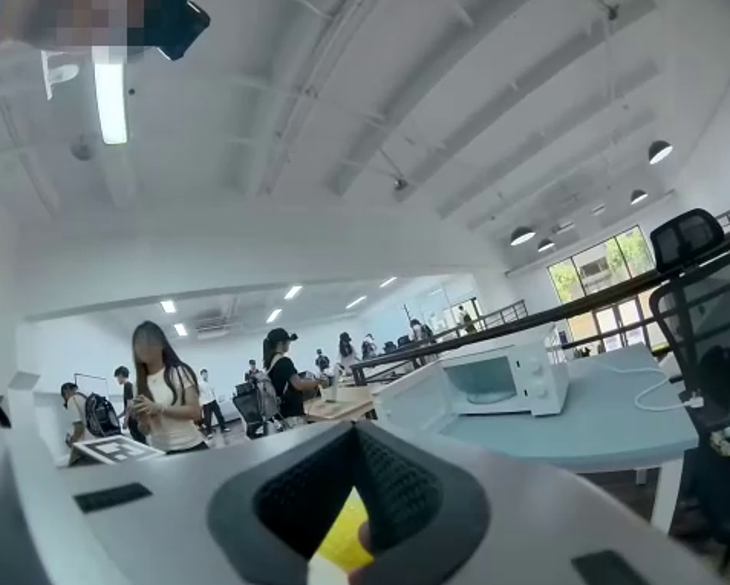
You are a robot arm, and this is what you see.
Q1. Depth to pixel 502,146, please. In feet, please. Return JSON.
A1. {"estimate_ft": 12.1}

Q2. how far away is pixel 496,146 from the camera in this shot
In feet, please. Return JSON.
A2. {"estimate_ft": 12.0}

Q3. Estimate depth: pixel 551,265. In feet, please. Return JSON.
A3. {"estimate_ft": 18.7}

